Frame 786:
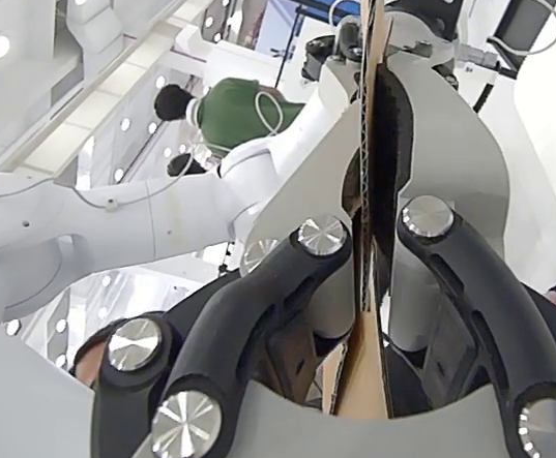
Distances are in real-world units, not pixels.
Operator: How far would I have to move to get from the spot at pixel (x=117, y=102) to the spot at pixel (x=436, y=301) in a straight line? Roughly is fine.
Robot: 5.4 meters
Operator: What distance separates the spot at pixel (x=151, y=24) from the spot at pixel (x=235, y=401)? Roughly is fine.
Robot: 6.1 meters
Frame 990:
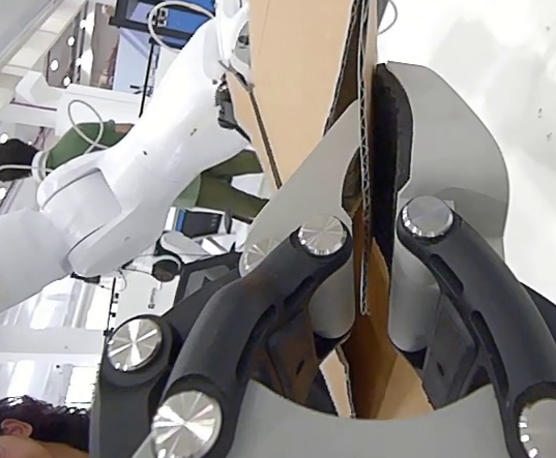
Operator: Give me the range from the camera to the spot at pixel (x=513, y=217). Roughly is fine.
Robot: 0.4 meters
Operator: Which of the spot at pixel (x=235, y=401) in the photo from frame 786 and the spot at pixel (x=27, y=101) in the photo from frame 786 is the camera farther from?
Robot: the spot at pixel (x=27, y=101) in the photo from frame 786
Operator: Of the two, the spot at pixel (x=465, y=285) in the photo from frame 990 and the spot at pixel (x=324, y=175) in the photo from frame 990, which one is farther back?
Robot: the spot at pixel (x=324, y=175) in the photo from frame 990
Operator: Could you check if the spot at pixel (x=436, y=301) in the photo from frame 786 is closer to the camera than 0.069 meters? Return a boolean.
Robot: false
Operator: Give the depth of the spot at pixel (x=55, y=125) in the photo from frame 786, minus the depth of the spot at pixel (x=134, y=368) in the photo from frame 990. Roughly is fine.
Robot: 4.8 meters
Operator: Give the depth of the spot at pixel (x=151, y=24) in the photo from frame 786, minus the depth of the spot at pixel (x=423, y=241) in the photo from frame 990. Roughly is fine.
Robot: 5.4 meters
